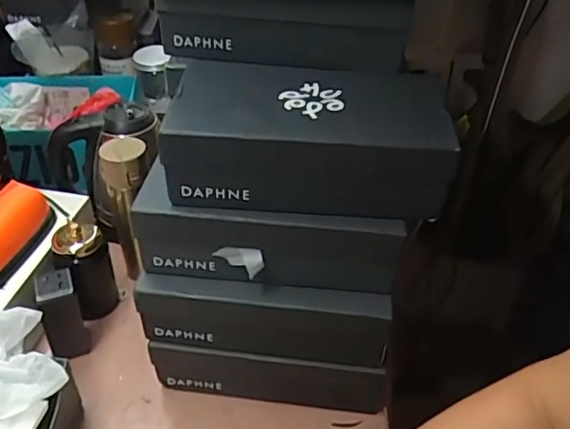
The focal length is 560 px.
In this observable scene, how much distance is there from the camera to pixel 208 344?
68.3 cm

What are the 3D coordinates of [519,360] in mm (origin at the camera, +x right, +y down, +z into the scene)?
(469, 292, 1112)

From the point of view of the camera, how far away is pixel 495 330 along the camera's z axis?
1.09 m

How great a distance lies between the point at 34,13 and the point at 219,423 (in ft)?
3.15

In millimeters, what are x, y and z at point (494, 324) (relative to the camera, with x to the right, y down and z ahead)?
(410, 215, 1087)

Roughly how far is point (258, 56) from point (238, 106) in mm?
126

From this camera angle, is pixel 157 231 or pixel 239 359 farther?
pixel 239 359

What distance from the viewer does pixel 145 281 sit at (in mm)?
649

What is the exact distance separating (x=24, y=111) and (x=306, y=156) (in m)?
0.76

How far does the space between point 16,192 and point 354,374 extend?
52.2 cm

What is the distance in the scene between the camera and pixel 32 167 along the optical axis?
3.314 ft

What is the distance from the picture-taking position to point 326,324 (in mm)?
633

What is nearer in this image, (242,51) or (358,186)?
(358,186)

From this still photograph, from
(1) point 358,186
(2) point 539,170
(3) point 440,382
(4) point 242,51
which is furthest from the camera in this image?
(3) point 440,382

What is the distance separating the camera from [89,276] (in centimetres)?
79.1

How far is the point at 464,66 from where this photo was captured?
2.815ft

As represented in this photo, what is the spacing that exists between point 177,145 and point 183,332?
250 millimetres

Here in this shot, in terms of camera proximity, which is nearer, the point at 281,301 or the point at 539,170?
the point at 281,301

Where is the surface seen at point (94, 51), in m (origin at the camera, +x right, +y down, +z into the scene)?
(-0.396, -0.338, 1.152)

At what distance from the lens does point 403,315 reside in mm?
1062

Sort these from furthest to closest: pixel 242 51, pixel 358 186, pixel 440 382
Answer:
1. pixel 440 382
2. pixel 242 51
3. pixel 358 186

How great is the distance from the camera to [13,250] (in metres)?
0.78

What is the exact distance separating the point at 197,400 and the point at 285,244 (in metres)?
0.28
